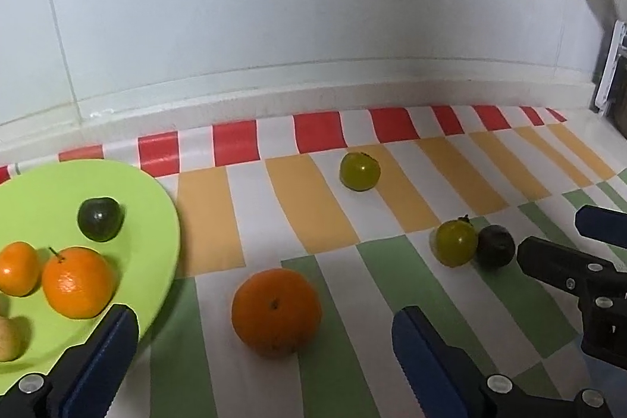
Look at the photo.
Input: which way does the large orange at column 276, row 310 need to move to get to the green plate at column 32, row 208? left or right?
Output: Left
Input: To bring the dark fruit at column 98, row 216 to the large orange at column 276, row 310, should the robot move it toward the left or the right side of the image?
Output: Right
Input: To get to the green plate at column 32, row 208, which way along the depth axis does the large orange at column 276, row 310 move, closer to the camera or farther from it?
Output: Farther
Input: To get to the large orange at column 276, row 310, what vertical direction in the photo does the green plate at column 32, row 208 need to move in?
Output: Down
Input: Can you confirm whether the large orange at column 276, row 310 is wider than 6 cm? Answer yes or no.
Output: No
Input: To reach the dark fruit at column 98, row 216, which vertical direction in the picture must the large orange at column 276, row 310 travel?
Output: Up
